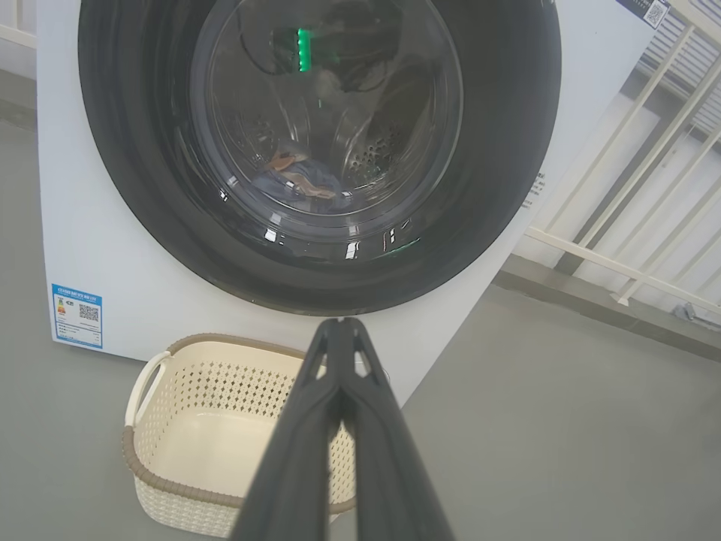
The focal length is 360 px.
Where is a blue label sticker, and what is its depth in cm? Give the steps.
Position in the image: (76, 316)
Endpoints: (54, 316), (102, 315)
Apparent size = sqrt((102 - 54)^2 + (316 - 315)^2) = 48 px
Real size ≈ 6.9 cm
Depth = focal length * real size / apparent size = 360 * 6.9 / 48 = 51.8 cm
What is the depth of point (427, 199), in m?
0.44
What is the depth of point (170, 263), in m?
0.46
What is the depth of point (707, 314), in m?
1.66
